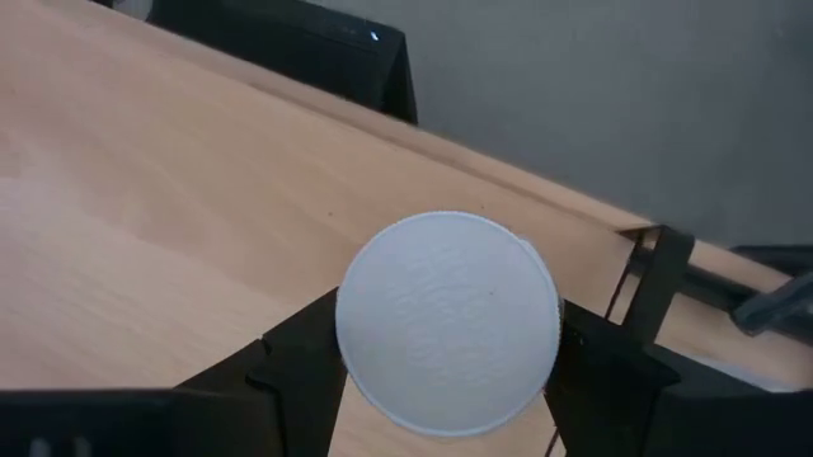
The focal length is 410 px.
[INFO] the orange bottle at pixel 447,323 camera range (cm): 8.3
